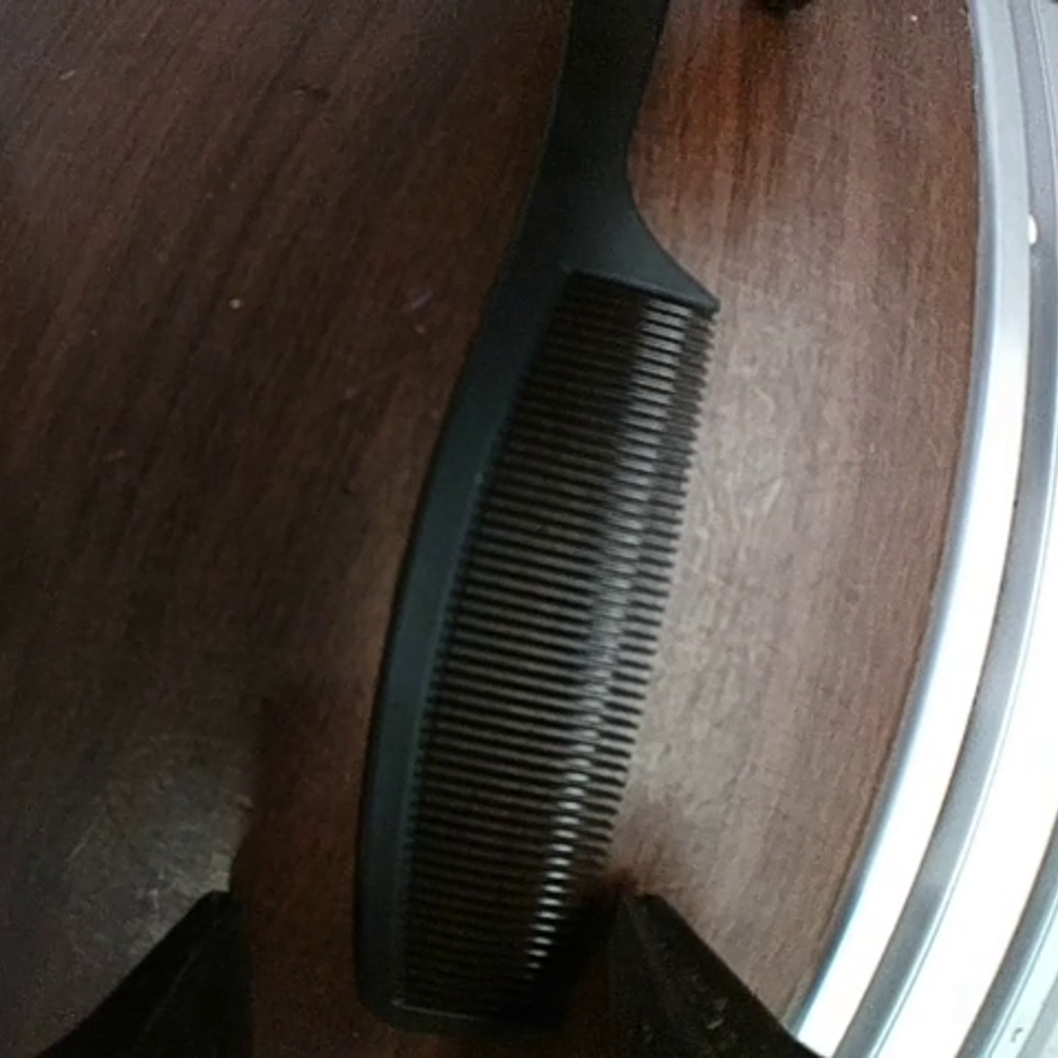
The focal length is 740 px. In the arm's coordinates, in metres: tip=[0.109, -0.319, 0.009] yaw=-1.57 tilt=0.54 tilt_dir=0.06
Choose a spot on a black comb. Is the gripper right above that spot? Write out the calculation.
Black comb: at (534, 583)
Going straight down, the gripper lands at: (432, 932)
Error right in the picture ≈ 0.013 m
Error up in the picture ≈ 0.049 m
Picture right, in the arm's axes = (cos(yaw), sin(yaw)) = (cos(-1.57), sin(-1.57)) = (0.001, -1.000)
Picture up, in the arm's axes = (-sin(yaw), cos(yaw)) = (1.000, 0.001)
Move = error right × picture right + error up × picture up = 0.013 × (0.001, -1.000) + 0.049 × (1.000, 0.001) = (0.049, -0.013) m
Target = tip + move = (0.109, -0.319) + (0.049, -0.013) = (0.158, -0.332) m
Length of the move = √(0.049² + (-0.013)²) = 0.051 m
Lined up (within 0.02 m)? 0.051 ≥ 0.02, so no
